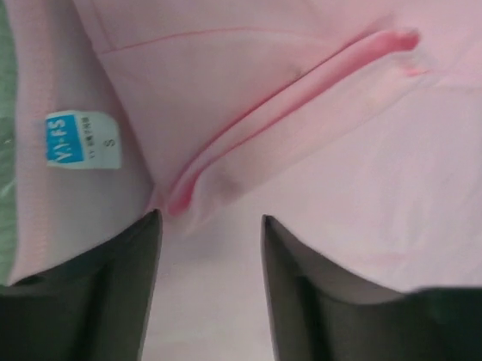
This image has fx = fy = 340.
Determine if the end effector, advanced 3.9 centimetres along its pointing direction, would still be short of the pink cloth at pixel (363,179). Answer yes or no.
Yes.
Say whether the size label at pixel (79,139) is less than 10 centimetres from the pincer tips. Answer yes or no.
Yes.
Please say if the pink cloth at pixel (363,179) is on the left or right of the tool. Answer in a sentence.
Relative to my fingers, the pink cloth at pixel (363,179) is on my right.
